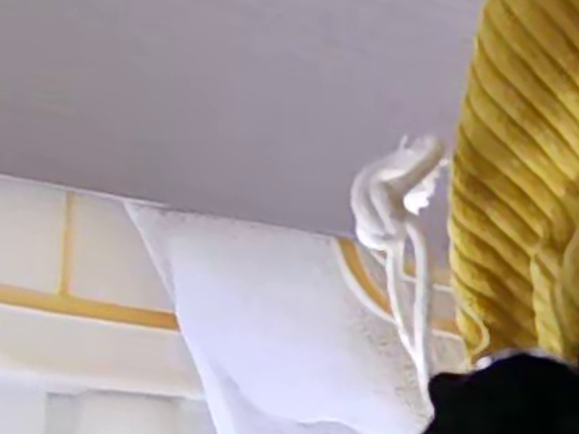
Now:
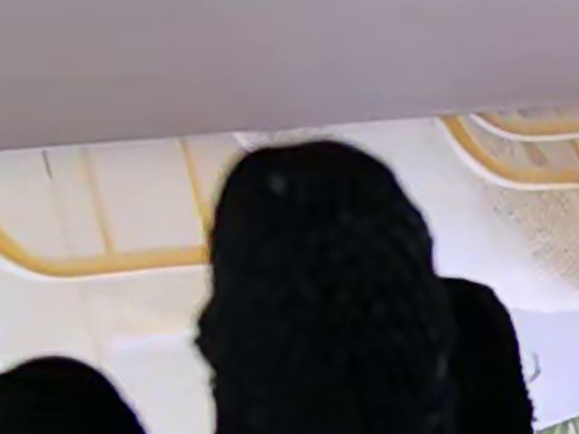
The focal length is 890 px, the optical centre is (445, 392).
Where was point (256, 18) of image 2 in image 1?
[144, 83]
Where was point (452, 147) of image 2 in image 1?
[342, 270]
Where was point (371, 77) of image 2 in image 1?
[260, 178]
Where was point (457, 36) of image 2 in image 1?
[347, 159]
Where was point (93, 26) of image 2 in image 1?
out of view
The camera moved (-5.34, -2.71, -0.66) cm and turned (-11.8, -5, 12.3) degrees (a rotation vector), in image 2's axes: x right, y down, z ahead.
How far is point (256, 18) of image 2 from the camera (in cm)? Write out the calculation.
Match in image 1: (144, 83)
Lens distortion: small
Without the rotation = (144, 83) rotated by (11.8, 5, -12.3) degrees = (123, -56)
Shift in x = 123 − 256 = -133 px
Pixels from centre = 123 − 445 = -322 px
Depth = (focal length × move right − pixels from centre × move ahead) ÷ shift = (890 × (-5.34) − (-322) × (-0.66)) ÷ (-133) = (-4752.6 − 212.52) ÷ (-133) = -4965.12 ÷ (-133) = 37.3 cm
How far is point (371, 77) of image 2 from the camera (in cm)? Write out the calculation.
Match in image 1: (260, 178)
Lens distortion: small
Without the rotation = (260, 178) rotated by (11.8, 5, -12.3) degrees = (266, 18)
Shift in x = 266 − 371 = -105 px
Pixels from centre = 266 − 445 = -179 px
Depth = (focal length × move right − pixels from centre × move ahead) ÷ shift = (890 × (-5.34) − (-179) × (-0.66)) ÷ (-105) = (-4752.6 − 118.14) ÷ (-105) = -4870.74 ÷ (-105) = 46.4 cm
